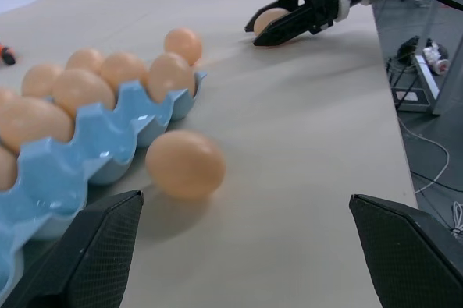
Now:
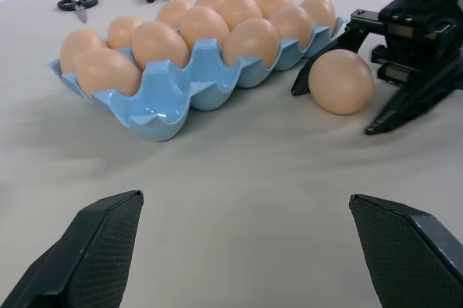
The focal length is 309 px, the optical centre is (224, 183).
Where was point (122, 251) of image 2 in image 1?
on the gripper
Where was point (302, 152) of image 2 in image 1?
[186, 267]
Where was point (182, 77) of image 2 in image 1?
[10, 202]
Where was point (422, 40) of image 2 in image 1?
moved
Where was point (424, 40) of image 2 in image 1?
moved
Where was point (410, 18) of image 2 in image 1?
moved
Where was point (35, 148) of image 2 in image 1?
out of view
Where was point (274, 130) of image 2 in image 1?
[148, 240]
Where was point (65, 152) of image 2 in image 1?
out of view
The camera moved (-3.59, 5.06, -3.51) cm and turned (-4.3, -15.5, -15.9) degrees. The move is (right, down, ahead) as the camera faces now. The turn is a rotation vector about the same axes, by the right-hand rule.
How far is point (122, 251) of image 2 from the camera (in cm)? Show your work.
Same point in image 1: it moves with the camera, so can't triangulate
Depth by eye ~ 8.2 cm
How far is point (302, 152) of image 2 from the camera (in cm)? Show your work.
Same point in image 1: (186, 267)
Lens distortion: small
Without the rotation = (186, 267) rotated by (4.3, 15.5, 15.9) degrees = (251, 240)
Parallax in y = 240 - 152 = 88 px
Pixels from centre = 240 - 183 = 57 px
Depth = (focal length * move down - pixels from centre * move ahead) / parallax = (309 * 5.06 - 57 * (-3.51)) / 88 = (1563.54 - (-200.07)) / 88 = 1763.61 / 88 = 20.0 cm
